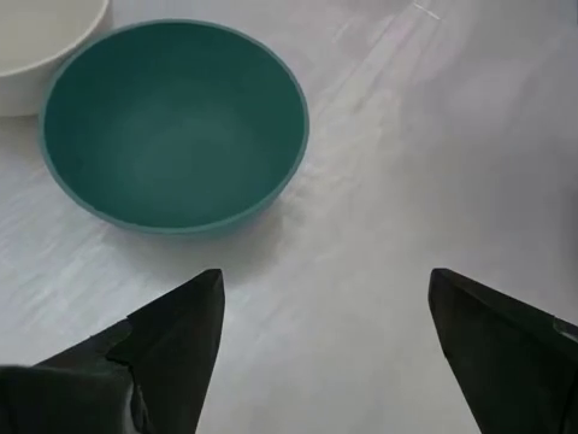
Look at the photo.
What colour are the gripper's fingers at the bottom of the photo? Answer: The gripper's fingers are black.
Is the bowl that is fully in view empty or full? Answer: The bowl is empty.
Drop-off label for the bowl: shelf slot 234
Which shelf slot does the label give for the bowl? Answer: Shelf slot 234
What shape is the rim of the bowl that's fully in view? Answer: The rim of the bowl is round.
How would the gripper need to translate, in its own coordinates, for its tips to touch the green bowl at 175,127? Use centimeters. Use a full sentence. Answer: In gripper coordinates, the offset from the fingertips to the green bowl at 175,127 is 9.4cm to the left, 2.4cm up and 18.8cm forward.
